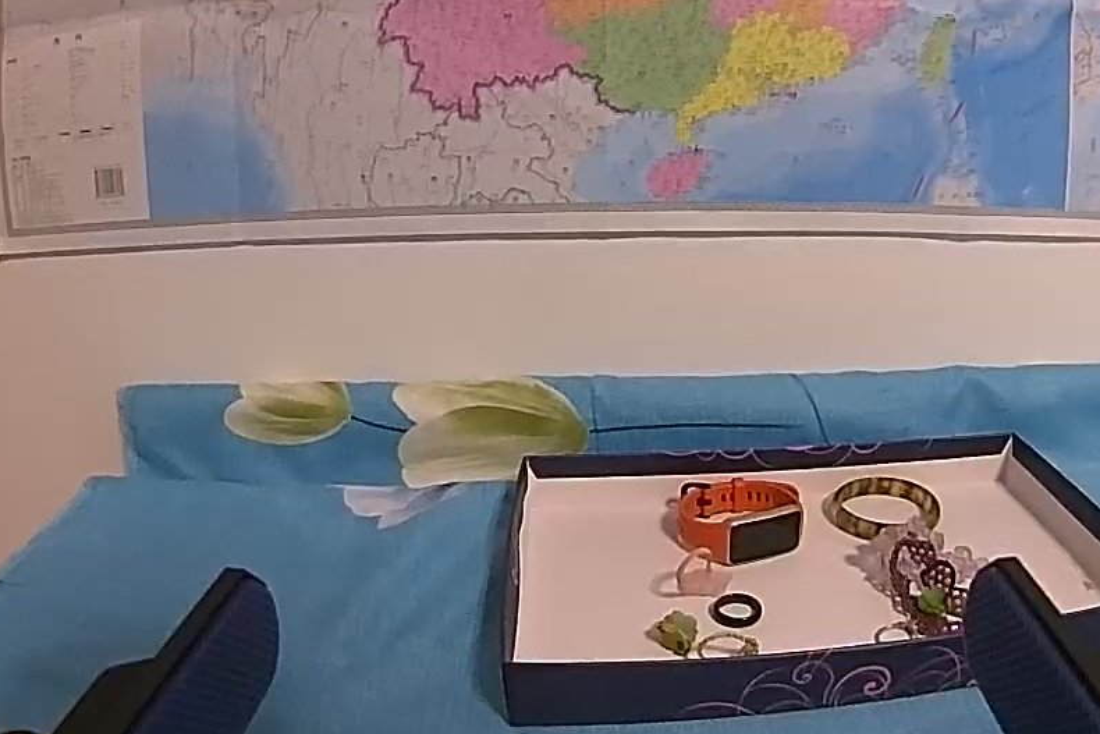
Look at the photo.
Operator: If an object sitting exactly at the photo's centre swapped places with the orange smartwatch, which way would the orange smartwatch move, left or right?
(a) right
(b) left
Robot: (b) left
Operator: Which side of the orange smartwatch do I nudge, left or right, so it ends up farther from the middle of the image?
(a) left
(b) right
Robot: (a) left
